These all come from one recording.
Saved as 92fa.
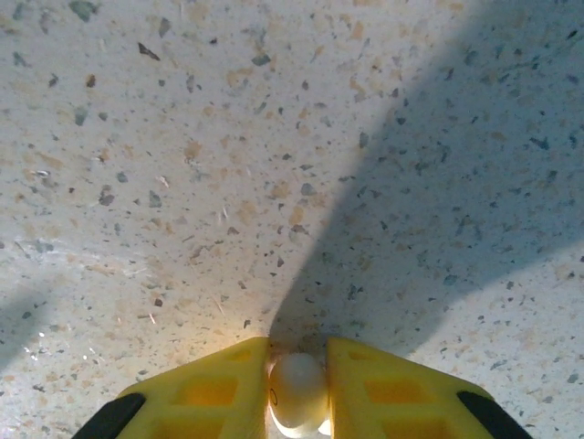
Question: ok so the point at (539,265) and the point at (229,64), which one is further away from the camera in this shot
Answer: The point at (539,265).

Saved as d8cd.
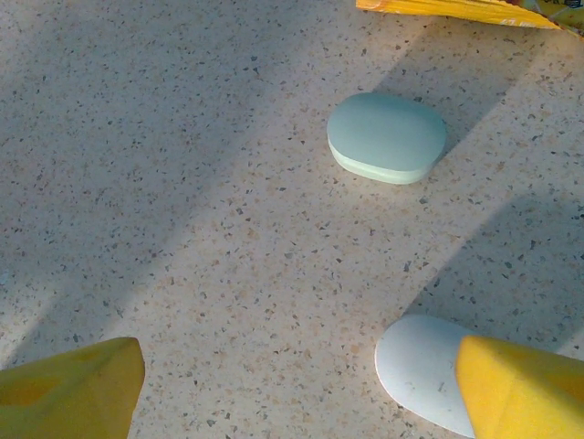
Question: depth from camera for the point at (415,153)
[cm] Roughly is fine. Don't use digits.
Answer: Seventeen centimetres.

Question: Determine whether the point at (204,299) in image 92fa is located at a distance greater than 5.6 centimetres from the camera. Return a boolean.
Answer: True

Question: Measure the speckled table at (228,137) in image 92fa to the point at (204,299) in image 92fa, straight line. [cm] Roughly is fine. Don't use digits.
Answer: Four centimetres.

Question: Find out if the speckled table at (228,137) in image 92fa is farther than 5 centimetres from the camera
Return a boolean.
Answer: True

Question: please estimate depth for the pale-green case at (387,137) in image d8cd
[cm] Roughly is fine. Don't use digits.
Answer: Eighteen centimetres.

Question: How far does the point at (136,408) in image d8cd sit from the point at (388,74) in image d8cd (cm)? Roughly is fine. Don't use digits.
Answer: Twenty-four centimetres.

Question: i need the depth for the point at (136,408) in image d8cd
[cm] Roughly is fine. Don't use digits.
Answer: Nineteen centimetres.

